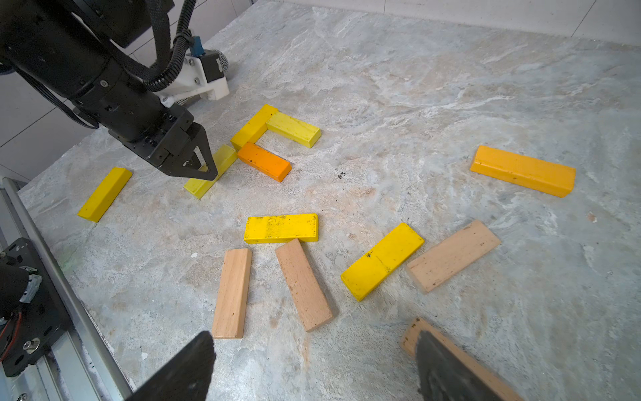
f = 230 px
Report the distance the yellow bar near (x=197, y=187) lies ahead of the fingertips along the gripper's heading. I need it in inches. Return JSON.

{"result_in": 9.8}

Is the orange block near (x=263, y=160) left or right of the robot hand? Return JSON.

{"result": "left"}

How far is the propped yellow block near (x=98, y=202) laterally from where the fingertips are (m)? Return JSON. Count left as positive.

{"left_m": 0.336}

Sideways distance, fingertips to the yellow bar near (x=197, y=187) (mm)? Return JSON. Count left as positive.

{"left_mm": 170}

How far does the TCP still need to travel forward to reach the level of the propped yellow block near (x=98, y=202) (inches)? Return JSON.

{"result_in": 10.2}

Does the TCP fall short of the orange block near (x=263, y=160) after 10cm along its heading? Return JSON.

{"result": true}

